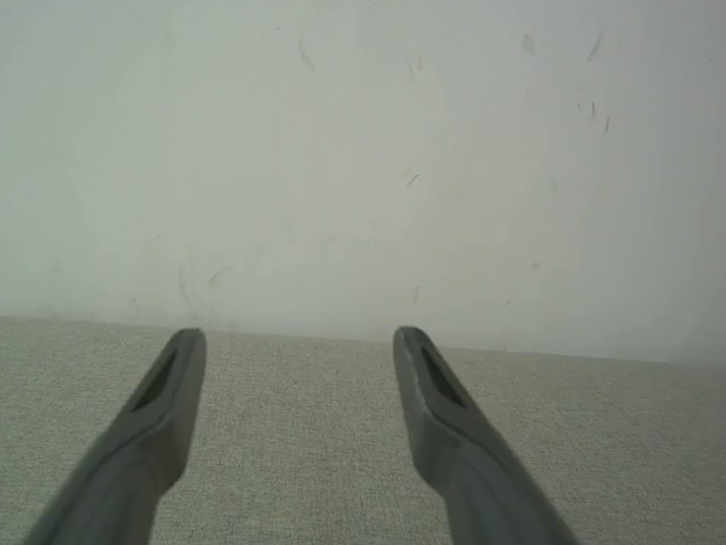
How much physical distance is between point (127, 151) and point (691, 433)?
51.5 cm

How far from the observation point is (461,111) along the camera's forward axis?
474 mm

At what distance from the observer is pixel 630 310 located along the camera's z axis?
59.2cm

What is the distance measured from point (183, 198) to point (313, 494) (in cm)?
33.8

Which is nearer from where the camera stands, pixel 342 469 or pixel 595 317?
pixel 342 469

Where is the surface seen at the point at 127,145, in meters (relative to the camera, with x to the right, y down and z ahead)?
(-0.230, -0.124, 0.454)

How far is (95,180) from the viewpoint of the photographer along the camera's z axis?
46.4 centimetres

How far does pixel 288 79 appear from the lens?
1.458 feet

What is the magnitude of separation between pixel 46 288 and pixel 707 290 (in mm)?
754

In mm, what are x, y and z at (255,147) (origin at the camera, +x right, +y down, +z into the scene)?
(-105, -122, 468)

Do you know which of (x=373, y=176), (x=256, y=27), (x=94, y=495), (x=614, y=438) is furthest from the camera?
(x=373, y=176)

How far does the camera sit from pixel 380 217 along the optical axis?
513 millimetres

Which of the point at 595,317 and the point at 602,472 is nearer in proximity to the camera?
the point at 602,472

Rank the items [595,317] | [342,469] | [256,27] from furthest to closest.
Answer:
[595,317]
[256,27]
[342,469]

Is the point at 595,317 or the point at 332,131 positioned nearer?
the point at 332,131

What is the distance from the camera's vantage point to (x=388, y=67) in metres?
0.450

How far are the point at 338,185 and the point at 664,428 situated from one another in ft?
1.095

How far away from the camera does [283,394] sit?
330 mm

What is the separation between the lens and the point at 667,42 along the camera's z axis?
46.6 cm

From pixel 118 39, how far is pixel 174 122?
84mm

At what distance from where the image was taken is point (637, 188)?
52.6cm

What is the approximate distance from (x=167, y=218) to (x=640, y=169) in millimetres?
489

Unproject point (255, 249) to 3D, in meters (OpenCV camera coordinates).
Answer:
(-0.116, -0.025, 0.515)
